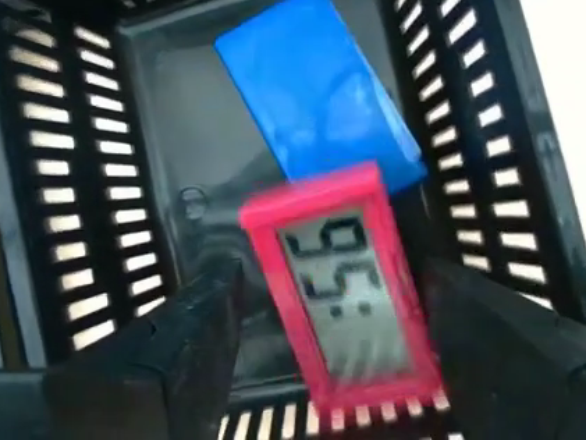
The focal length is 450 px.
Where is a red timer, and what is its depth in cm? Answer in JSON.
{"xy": [318, 223], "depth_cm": 10.3}
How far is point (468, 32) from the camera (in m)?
0.098
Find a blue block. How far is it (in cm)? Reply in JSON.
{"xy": [320, 105], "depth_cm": 11.4}
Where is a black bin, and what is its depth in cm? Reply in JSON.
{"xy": [116, 160], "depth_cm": 13.2}
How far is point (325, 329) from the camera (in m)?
0.106
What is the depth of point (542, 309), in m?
0.076
